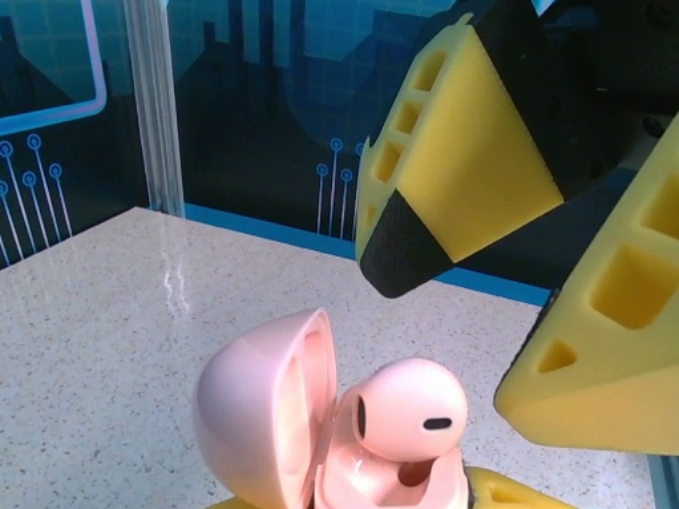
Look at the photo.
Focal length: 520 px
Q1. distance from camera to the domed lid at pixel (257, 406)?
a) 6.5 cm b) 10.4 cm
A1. a)

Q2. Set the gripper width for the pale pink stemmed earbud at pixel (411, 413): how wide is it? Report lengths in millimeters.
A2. 15 mm.

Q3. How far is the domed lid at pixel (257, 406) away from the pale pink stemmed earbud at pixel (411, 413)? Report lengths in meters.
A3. 0.020 m.

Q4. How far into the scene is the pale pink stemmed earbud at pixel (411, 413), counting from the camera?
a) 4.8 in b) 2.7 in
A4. b)

